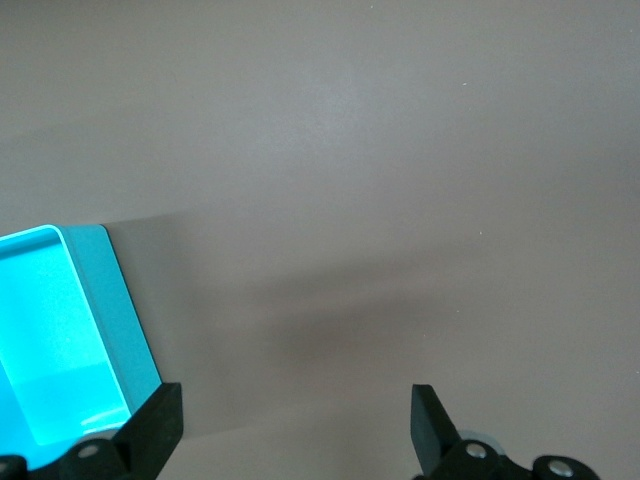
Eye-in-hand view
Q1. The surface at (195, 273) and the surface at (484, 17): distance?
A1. About 50.2 centimeters

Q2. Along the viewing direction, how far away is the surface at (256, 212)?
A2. About 52.7 centimeters

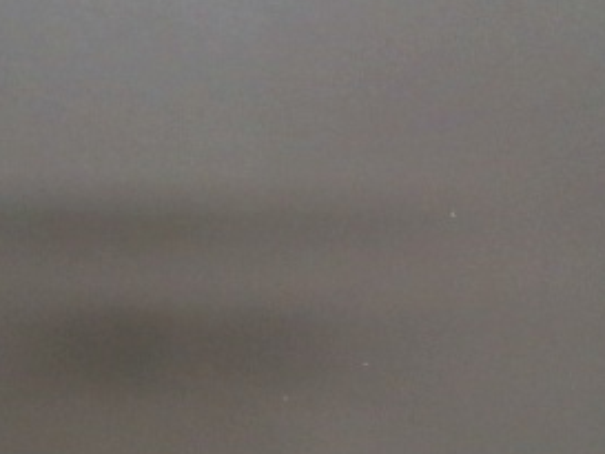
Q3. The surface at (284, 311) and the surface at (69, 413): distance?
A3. About 15.8 centimeters

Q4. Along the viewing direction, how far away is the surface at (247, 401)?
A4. About 58.3 centimeters

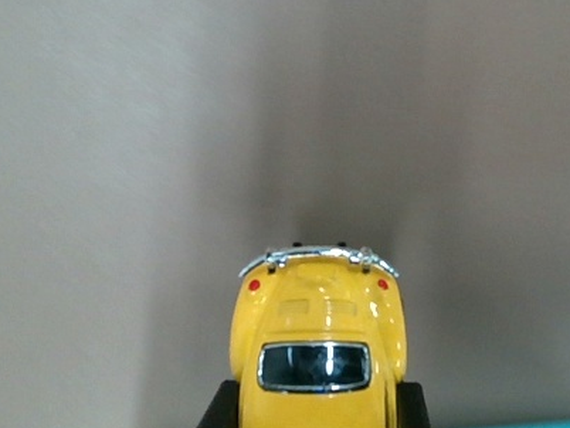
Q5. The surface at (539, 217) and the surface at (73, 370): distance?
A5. About 25.7 centimeters

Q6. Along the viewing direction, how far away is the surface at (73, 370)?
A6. About 28.9 centimeters

